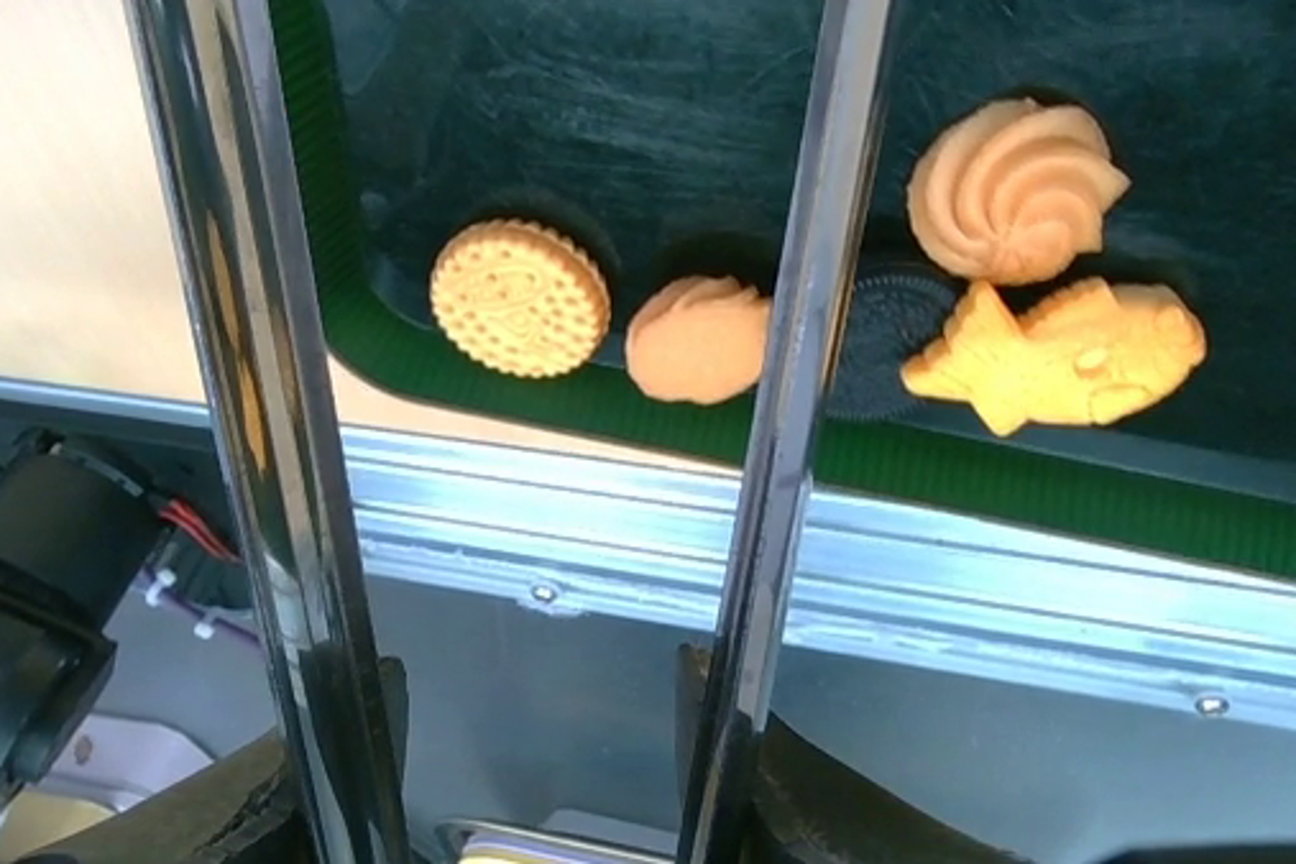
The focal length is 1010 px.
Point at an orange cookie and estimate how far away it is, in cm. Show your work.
Location: (522, 300)
Edges: (441, 259), (601, 339)
Size in the image = √((601 - 441)² + (339 - 259)²) = 179 px
Physical size ≈ 4.6 cm
Distance = focal length · physical size / size in the image = 1010 · 4.6 / 179 = 26.0 cm
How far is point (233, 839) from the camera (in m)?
0.08
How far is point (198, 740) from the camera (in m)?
0.66
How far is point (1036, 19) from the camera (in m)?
0.19
